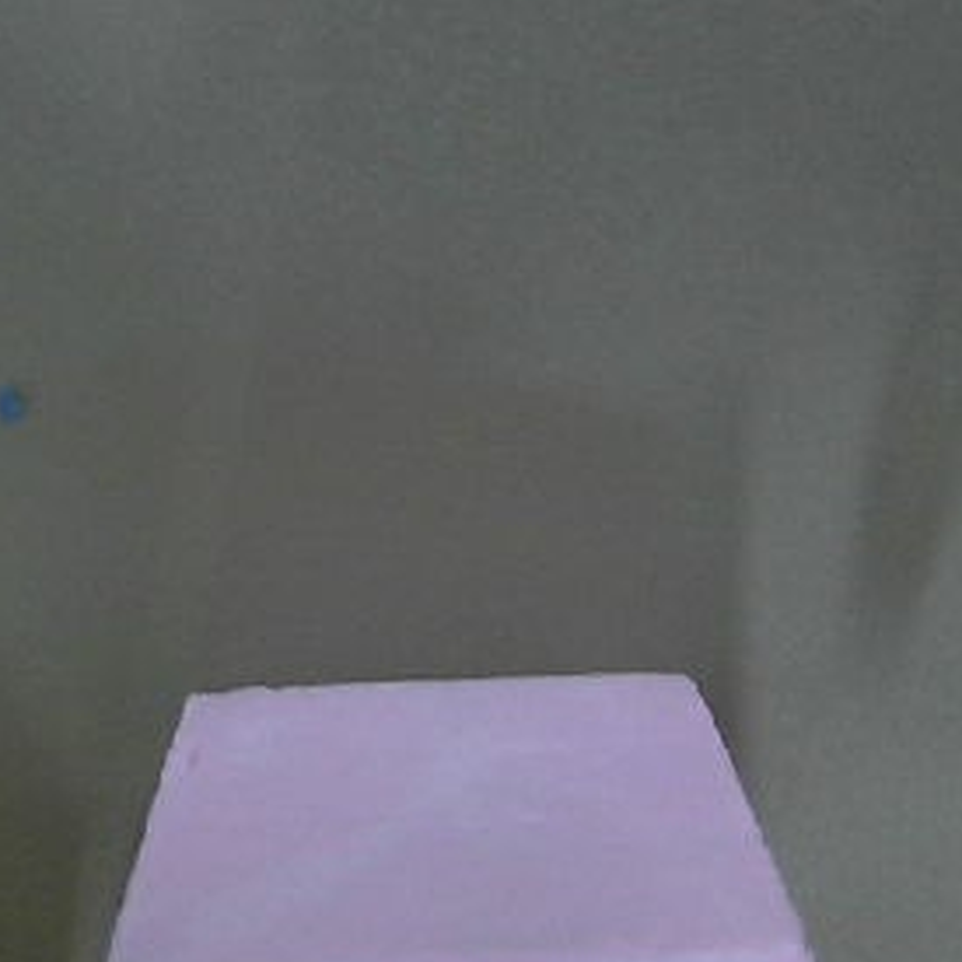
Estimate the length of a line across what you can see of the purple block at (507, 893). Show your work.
Physical size ≈ 6.1 cm
Endpoints: (131, 893), (781, 893)
Size in the image = 781 - 131 = 650 px
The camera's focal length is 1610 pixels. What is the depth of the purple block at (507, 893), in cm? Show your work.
Distance = focal length * physical size / size in the image = 1610 * 6.1 / 650 = 15.1 cm
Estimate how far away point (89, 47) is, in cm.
19.3
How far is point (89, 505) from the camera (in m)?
0.203
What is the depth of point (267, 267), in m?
0.197
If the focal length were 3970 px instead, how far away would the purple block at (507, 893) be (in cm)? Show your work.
Distance = focal length * physical size / size in the image = 3970 * 6.1 / 650 = 37.3 cm
